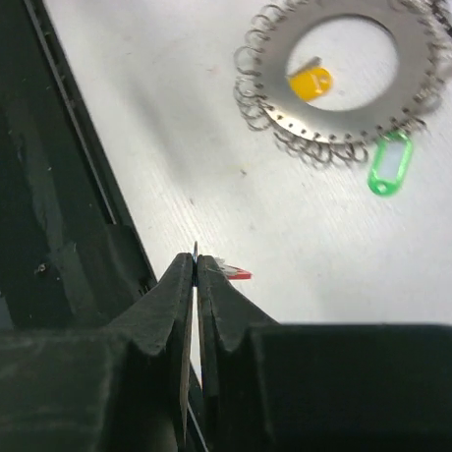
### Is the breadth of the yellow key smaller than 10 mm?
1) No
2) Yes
1) No

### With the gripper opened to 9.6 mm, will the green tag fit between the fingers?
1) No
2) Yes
1) No

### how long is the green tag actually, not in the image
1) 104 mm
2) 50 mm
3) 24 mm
2) 50 mm

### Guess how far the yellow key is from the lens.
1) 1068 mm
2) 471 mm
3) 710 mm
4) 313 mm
4) 313 mm

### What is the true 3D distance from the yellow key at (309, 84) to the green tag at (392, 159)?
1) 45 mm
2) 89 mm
2) 89 mm

